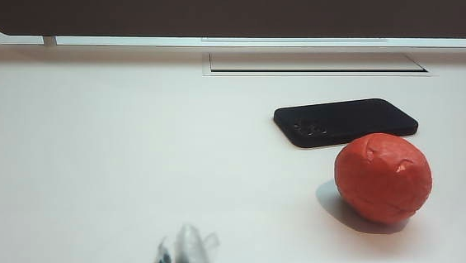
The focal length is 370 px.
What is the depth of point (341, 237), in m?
0.311
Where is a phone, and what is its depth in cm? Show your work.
Position in the image: (313, 126)
Endpoints: (281, 129), (409, 115)
Span in the image = sqrt((409 - 281)^2 + (129 - 115)^2) = 129 px
Real span: about 17.0 cm
Depth = focal length * real span / span in the image = 370 * 17.0 / 129 = 48.8 cm
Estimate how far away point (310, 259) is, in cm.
29.2
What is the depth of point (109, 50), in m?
0.723
